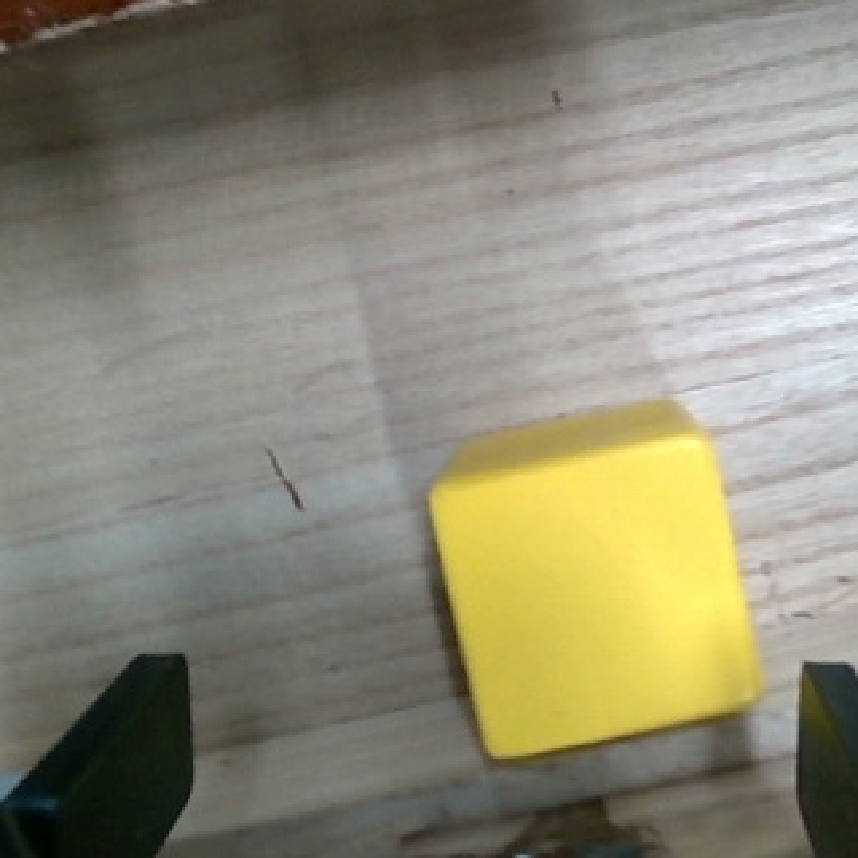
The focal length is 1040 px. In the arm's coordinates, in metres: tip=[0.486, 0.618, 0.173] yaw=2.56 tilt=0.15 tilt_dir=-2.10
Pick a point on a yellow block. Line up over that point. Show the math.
Yellow block: pixel (580, 526)
Going straight down, the gripper lands at: (509, 660)
Gap right in the image ≈ 0.013 m
Gap up in the image ≈ 0.023 m
Image right, in the arm's axes = (cos(yaw), sin(yaw)) = (cos(2.56), sin(2.56)) = (-0.836, 0.549)
Image up, in the arm's axes = (-sin(yaw), cos(yaw)) = (-0.549, -0.836)
Move = gap right × image right + gap up × image up = 0.013 × (-0.836, 0.549) + 0.023 × (-0.549, -0.836) = (-0.023, -0.012) m
New position = tip + move = (0.486, 0.618) + (-0.023, -0.012) = (0.463, 0.606) m
Length of the move = √((-0.023)² + (-0.012)²) = 0.026 m
Lined up before the move (within 0.02 m)? 0.026 ≥ 0.02, so no
